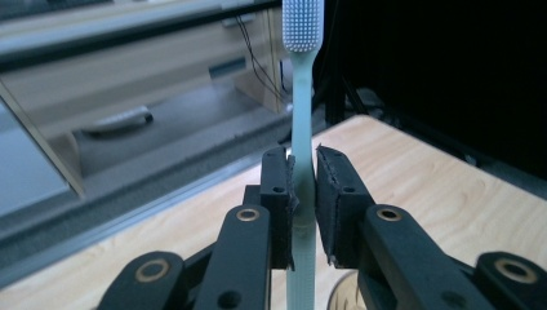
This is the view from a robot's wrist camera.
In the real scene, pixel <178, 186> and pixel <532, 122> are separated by 1.50 meters, point to point.
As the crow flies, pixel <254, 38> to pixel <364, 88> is 0.68 meters.
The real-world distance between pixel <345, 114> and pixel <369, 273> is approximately 1.61 meters.
